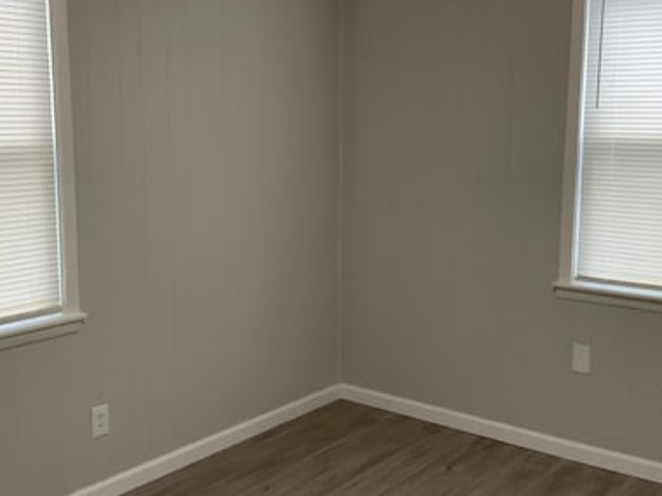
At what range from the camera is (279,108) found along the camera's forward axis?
4.09 metres

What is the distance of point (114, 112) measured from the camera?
129 inches

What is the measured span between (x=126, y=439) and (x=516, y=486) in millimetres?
1698

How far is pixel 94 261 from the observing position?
3.29 metres

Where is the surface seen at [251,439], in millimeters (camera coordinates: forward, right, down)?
(4105, -394, 951)

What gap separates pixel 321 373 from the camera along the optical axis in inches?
181

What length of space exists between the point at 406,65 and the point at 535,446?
6.47 ft

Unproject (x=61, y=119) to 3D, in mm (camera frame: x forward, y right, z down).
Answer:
(3091, -1017, -487)

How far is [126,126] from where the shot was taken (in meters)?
3.35

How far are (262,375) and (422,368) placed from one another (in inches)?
33.1

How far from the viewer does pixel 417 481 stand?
3.68m

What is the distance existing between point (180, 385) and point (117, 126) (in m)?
1.21

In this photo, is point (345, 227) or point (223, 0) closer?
point (223, 0)

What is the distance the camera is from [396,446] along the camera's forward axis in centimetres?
405

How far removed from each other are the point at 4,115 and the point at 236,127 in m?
1.18

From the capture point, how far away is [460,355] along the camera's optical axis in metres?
4.20

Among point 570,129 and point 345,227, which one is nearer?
point 570,129

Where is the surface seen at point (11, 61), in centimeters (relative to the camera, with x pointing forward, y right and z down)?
(293, -115, -67)

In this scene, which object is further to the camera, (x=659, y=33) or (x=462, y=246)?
(x=462, y=246)

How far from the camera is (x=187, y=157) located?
3.63 metres

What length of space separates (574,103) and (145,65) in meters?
1.86
